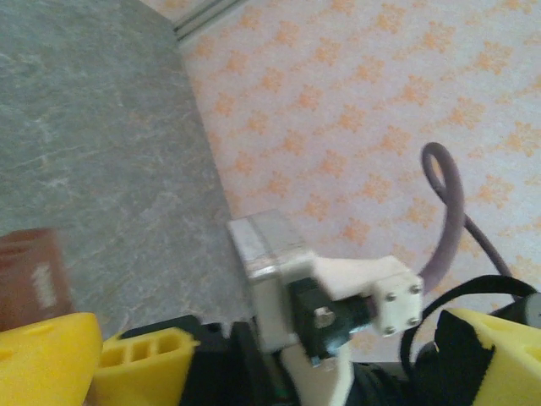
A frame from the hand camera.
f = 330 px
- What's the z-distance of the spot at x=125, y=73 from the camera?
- 53.5 centimeters
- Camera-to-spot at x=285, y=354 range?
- 14.8 centimeters
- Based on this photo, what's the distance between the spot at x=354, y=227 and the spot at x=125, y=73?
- 49.3 centimeters
